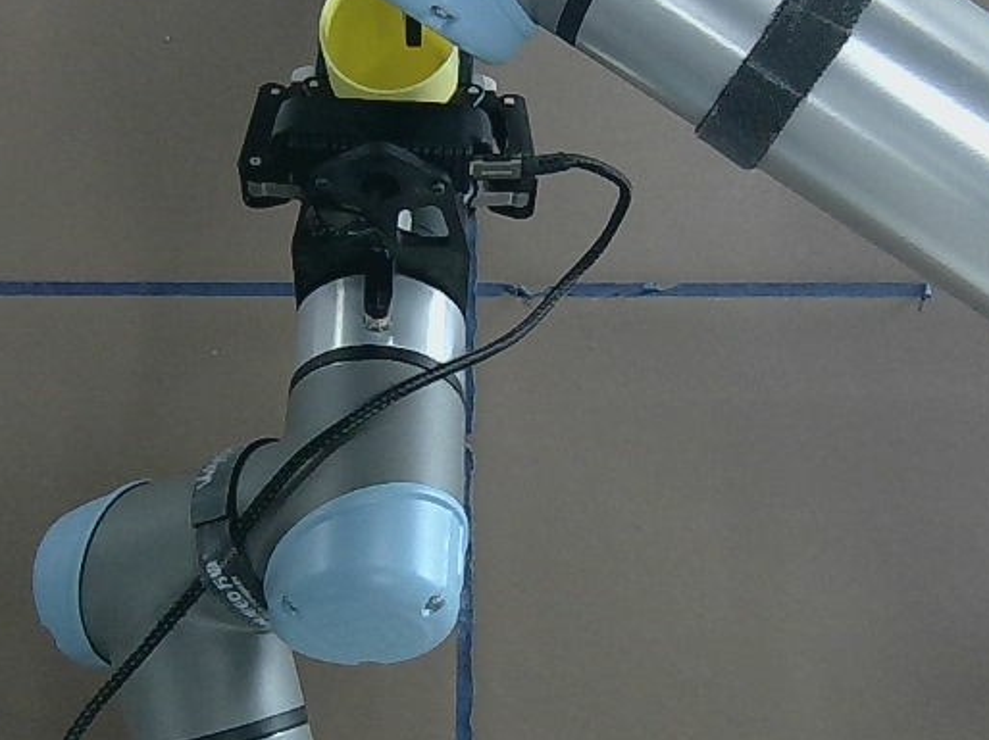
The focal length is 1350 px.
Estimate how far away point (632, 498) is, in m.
0.850
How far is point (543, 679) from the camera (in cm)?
80.6
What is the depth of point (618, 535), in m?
0.836
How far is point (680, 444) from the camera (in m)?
0.859
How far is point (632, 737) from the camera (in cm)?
79.4
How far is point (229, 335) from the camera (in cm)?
88.8
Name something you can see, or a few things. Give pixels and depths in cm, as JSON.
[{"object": "yellow plastic cup", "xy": [364, 49], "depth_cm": 63.6}]
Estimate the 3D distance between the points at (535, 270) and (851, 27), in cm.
51.9
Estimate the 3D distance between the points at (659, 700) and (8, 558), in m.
0.405
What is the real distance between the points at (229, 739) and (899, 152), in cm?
34.2
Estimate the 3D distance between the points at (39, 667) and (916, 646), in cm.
52.7
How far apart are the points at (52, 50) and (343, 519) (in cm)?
61.5
